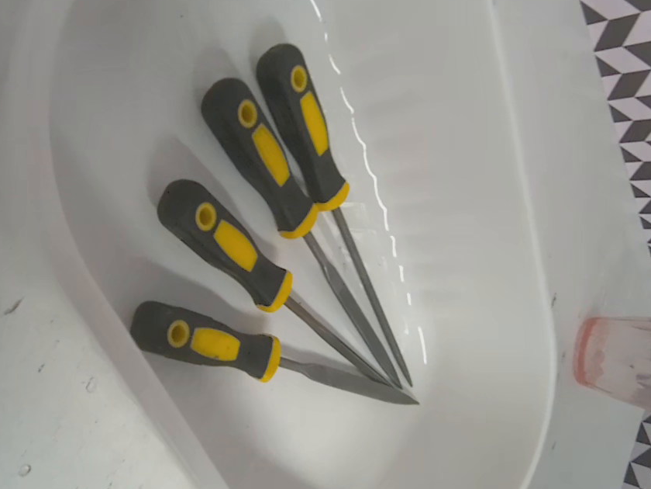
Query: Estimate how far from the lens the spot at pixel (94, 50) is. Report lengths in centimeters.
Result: 15.3 centimeters
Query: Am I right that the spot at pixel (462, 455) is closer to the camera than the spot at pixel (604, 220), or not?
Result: Yes
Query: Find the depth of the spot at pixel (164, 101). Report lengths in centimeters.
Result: 17.6 centimeters
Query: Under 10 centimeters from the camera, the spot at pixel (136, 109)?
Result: No
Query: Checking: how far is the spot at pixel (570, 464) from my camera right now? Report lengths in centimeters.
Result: 56.7 centimeters
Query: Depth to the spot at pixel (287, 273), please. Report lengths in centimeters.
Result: 21.2 centimeters
